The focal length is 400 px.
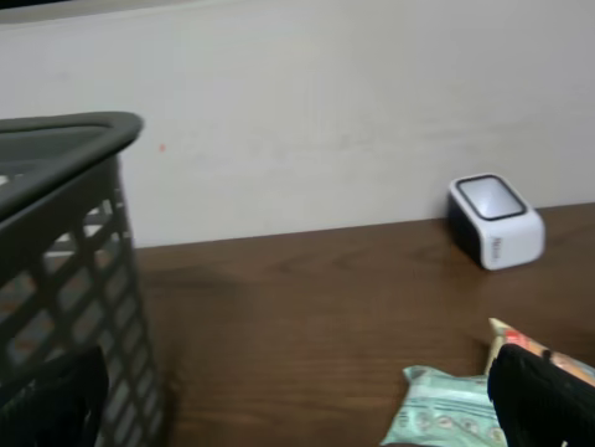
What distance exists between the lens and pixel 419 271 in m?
0.541

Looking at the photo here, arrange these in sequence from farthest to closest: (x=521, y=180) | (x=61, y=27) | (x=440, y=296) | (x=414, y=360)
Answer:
(x=521, y=180)
(x=61, y=27)
(x=440, y=296)
(x=414, y=360)

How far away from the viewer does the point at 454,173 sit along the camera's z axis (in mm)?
628

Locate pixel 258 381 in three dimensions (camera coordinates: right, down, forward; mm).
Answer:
(-40, 161, 407)

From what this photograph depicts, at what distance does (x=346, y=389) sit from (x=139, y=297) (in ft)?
0.721

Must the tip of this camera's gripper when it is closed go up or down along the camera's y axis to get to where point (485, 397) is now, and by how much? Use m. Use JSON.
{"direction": "down", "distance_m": 0.099}

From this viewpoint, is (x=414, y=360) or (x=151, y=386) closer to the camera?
(x=151, y=386)

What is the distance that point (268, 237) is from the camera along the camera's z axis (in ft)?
2.179

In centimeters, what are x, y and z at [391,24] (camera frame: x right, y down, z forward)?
(12.4, -26.4, 53.3)

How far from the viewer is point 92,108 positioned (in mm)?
580

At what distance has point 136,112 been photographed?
1.905ft

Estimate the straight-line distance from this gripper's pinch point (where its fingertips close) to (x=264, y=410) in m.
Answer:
0.317

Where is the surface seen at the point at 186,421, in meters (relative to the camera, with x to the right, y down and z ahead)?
(-0.104, 0.186, 0.375)

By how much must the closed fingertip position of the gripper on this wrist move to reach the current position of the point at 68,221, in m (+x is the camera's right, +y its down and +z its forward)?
(-0.114, -0.035, 0.106)

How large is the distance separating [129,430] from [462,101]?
1.852 ft

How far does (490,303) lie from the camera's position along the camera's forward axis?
47.0cm

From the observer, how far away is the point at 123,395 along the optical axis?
0.262m

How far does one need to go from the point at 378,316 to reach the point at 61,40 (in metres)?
0.551

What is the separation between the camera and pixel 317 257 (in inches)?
23.44

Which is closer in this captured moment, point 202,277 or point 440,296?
point 440,296

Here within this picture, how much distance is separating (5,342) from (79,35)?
0.509 meters

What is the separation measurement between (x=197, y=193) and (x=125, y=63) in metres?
0.208

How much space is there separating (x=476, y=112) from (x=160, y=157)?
47.4 centimetres

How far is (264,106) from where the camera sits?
0.579 metres

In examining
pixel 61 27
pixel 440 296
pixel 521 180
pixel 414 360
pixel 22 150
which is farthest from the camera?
pixel 521 180

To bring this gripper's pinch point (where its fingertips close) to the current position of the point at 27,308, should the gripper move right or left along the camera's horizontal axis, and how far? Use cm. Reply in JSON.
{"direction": "left", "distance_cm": 11.9}

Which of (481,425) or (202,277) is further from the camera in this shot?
(202,277)
